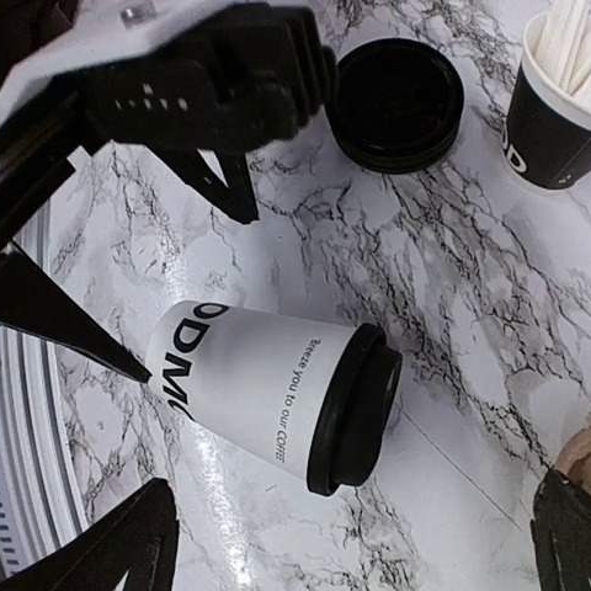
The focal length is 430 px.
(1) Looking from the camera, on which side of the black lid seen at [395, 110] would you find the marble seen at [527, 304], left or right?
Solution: right
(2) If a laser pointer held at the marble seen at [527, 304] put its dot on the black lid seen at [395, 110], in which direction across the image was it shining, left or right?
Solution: left
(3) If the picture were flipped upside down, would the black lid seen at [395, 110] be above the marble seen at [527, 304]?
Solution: no
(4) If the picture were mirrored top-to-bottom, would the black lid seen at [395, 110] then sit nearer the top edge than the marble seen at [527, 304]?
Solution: no
